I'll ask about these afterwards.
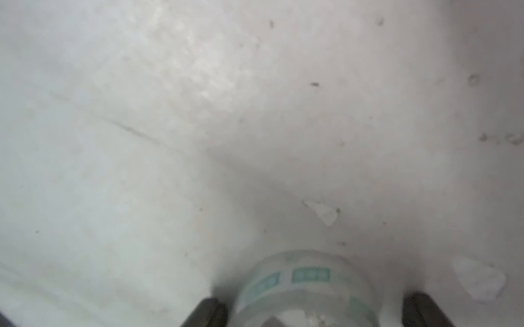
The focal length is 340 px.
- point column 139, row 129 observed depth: 8.5 cm
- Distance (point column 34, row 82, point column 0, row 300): 6.8 cm
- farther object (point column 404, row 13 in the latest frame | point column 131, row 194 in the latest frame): point column 131, row 194 in the latest frame
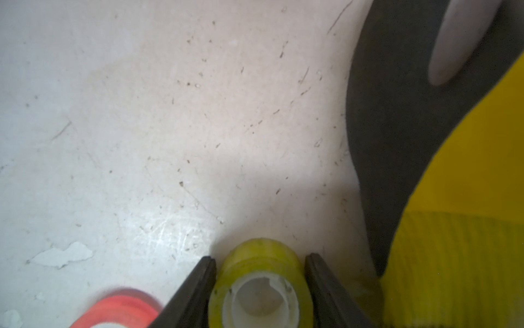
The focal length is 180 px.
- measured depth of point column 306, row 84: 9.5 cm
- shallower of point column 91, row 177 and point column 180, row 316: point column 180, row 316
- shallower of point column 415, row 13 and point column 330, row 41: point column 415, row 13
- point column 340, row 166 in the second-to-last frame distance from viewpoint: 8.1 cm
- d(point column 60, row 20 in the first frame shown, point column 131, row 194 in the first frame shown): 4.0 cm
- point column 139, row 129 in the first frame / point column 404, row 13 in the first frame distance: 6.4 cm
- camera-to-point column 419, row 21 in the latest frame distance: 7.3 cm
